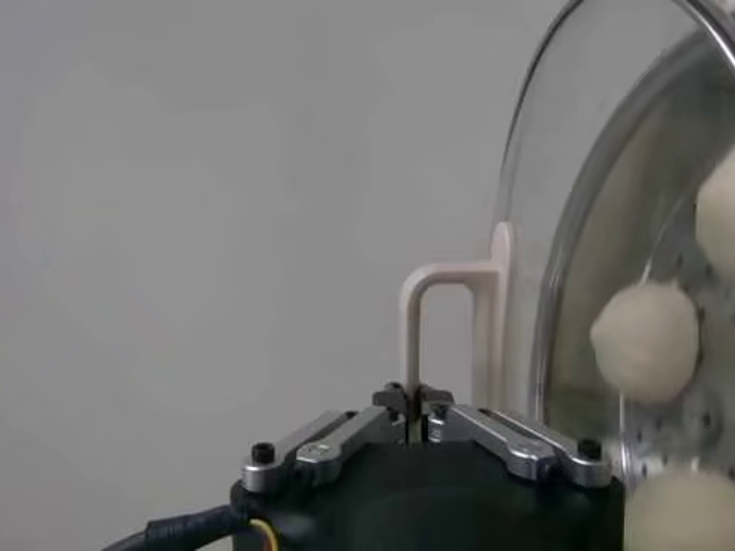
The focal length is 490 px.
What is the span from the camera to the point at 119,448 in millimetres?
587

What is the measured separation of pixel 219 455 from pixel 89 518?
7.05 inches

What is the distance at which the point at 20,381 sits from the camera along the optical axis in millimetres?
571

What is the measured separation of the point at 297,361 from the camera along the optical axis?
578mm

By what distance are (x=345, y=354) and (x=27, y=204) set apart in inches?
15.06

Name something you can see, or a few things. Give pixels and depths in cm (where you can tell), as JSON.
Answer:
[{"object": "baozi", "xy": [645, 333], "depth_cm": 29.1}, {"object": "round glass lid", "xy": [665, 180]}]

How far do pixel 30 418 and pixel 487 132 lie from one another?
0.618 m

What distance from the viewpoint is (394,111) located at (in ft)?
1.754

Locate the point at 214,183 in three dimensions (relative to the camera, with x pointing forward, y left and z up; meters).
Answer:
(0.540, 0.165, 0.100)

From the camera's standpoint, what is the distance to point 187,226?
1.795ft

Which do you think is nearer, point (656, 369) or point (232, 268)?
point (656, 369)

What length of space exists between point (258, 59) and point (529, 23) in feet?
0.962

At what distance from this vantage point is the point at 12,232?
0.545 m

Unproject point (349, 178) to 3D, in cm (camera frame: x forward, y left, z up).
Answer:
(54.4, 1.9, 10.6)

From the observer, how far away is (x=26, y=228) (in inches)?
21.43

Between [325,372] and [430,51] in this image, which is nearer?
[430,51]

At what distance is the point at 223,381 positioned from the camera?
0.578 metres

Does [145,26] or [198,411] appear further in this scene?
[198,411]
